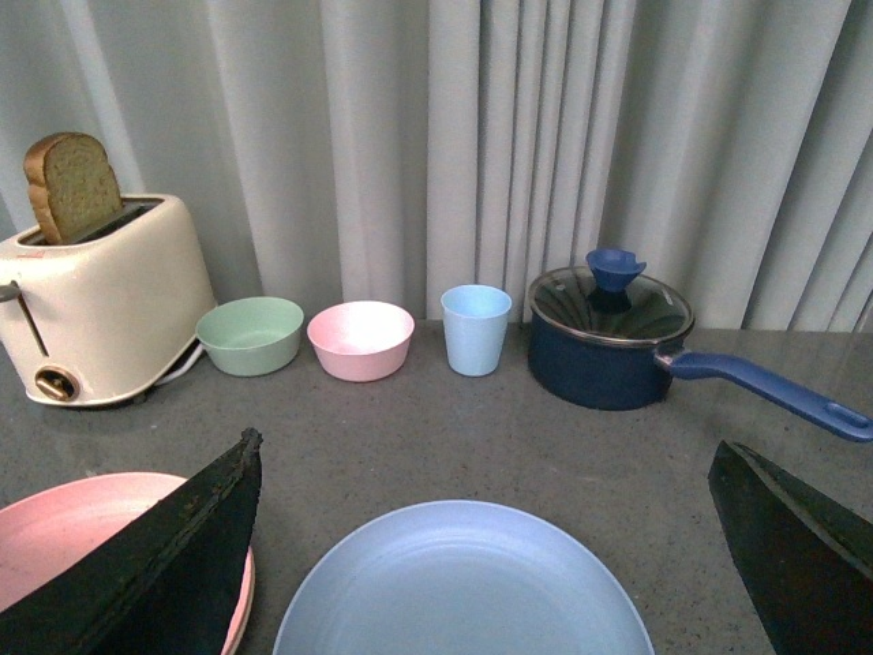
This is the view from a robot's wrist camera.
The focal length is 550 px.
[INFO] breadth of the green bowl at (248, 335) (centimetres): 11
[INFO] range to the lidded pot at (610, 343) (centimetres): 50
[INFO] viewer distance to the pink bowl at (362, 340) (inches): 25
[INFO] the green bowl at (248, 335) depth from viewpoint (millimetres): 653
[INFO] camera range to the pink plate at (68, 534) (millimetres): 396
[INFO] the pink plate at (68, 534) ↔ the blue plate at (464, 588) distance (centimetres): 29
